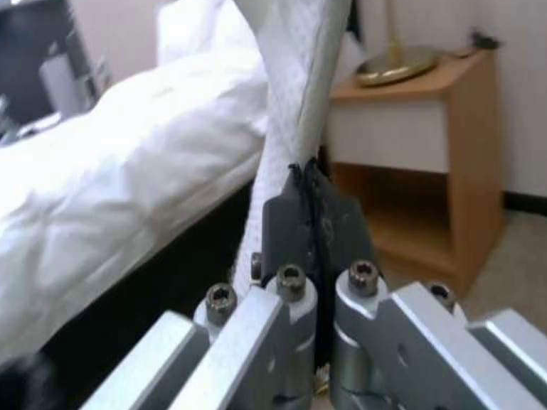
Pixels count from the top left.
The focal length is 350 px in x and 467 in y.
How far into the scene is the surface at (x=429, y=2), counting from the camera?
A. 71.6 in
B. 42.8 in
B. 42.8 in
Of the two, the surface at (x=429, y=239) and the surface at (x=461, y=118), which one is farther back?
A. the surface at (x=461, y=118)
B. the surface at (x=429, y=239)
B. the surface at (x=429, y=239)
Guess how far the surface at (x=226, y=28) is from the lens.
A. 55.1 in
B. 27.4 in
A. 55.1 in
